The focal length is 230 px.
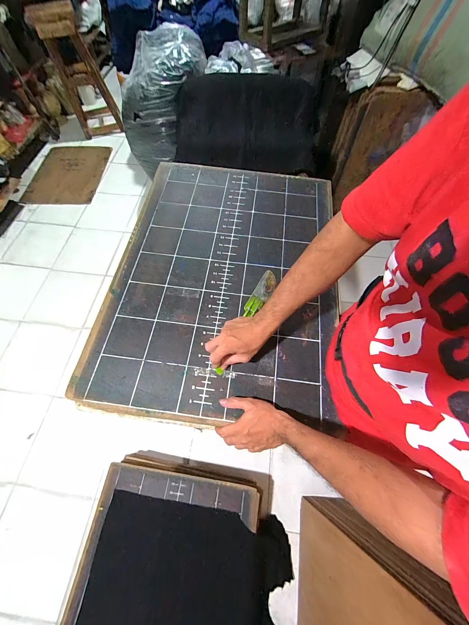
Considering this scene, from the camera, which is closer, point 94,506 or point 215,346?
point 215,346

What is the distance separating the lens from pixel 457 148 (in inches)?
8.08

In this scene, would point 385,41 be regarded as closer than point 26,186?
Yes

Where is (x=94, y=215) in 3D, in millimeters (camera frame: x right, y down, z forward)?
(-1113, -775, 1810)

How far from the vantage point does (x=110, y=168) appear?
2.062 meters

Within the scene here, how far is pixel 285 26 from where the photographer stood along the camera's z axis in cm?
156.0

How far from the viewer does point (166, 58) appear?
1235mm

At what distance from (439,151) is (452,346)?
0.621 ft

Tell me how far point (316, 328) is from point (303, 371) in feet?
0.374

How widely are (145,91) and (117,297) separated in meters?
1.385

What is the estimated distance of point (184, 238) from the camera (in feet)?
2.181

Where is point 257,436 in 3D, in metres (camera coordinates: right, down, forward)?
(0.045, 0.239, 0.437)

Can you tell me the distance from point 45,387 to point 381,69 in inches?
93.31

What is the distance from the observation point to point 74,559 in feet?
3.183

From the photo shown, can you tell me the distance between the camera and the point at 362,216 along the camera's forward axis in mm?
321

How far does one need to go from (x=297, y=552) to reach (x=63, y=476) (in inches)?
44.78

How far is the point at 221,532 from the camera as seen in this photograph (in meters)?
1.087

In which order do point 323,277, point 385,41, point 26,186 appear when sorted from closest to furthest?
point 323,277, point 385,41, point 26,186

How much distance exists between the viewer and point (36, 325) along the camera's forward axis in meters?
1.452

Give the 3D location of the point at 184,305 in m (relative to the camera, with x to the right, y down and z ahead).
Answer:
(-0.127, -0.019, 0.579)

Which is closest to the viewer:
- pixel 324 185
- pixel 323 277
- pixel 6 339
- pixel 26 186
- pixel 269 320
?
pixel 323 277

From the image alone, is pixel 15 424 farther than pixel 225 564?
Yes

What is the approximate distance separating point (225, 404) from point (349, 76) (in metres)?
1.682
